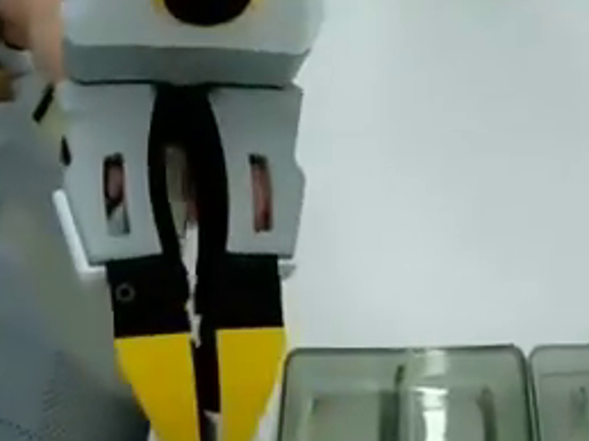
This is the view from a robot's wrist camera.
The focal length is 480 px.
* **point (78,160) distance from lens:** 13 centimetres.
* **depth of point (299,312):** 28 centimetres.
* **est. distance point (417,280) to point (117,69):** 21 centimetres.
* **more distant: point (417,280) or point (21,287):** Point (417,280).
